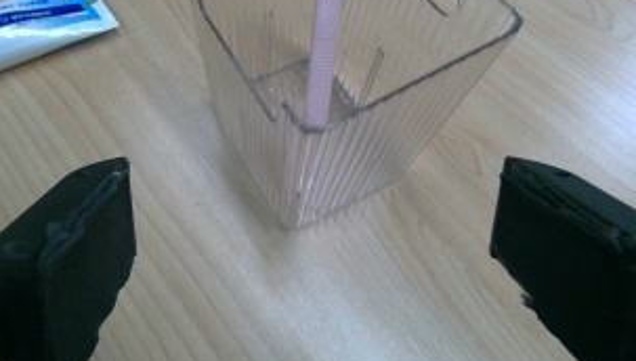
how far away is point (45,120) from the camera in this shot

25 centimetres

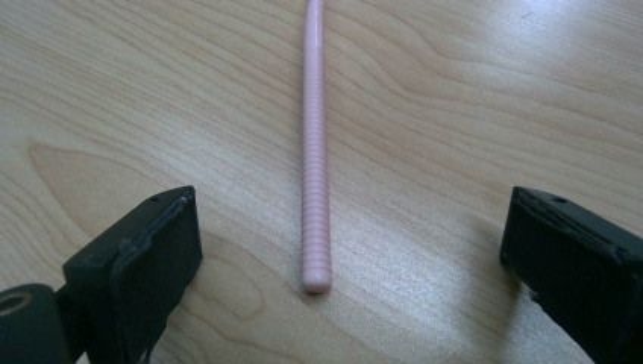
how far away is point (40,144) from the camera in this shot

12 centimetres

